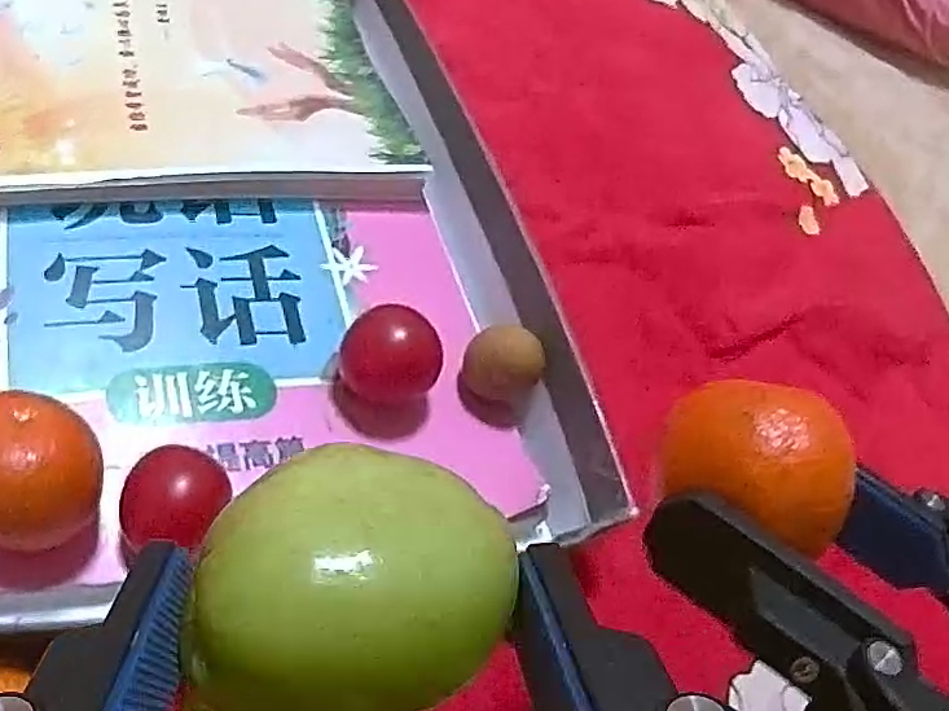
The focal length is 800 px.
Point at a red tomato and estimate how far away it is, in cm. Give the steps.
Pixel: (392, 354)
Endpoints: (346, 332), (438, 378)
Span in pixels = √((438 − 346)² + (378 − 332)²) = 103 px
True span ≈ 3.1 cm
Distance from the camera = focal length × true span ÷ span in pixels = 800 × 3.1 ÷ 103 = 24.1 cm
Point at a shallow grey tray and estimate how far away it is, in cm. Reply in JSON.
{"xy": [566, 437], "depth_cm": 25.2}
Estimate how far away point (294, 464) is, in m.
0.11
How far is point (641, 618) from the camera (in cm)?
24.0
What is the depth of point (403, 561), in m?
0.10
